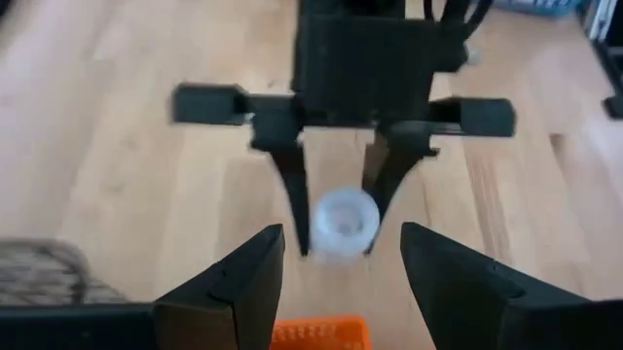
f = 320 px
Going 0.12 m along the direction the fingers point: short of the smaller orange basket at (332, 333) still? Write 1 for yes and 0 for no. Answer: 0
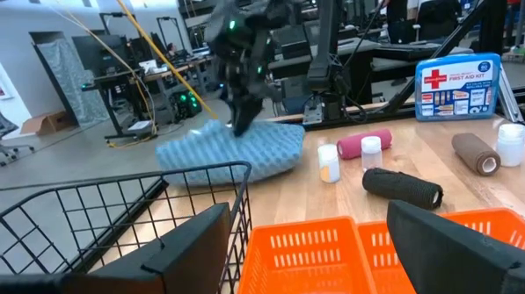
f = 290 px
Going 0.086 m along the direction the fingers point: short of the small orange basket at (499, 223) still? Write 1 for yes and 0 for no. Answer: 1
